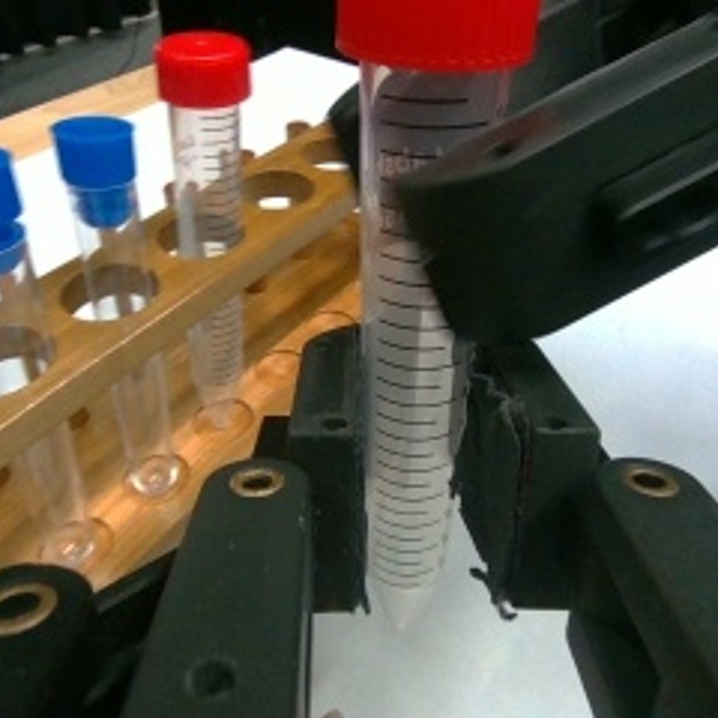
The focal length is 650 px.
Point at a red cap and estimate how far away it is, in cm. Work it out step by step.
Position in the image: (201, 58)
Edges: (157, 68), (246, 68)
Span in the image = 246 − 157 = 89 px
Real span ≈ 1.9 cm
Distance = focal length × real span ÷ span in the image = 650 × 1.9 ÷ 89 = 13.9 cm
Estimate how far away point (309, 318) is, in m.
0.257
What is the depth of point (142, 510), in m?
0.190
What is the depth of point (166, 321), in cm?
14.8
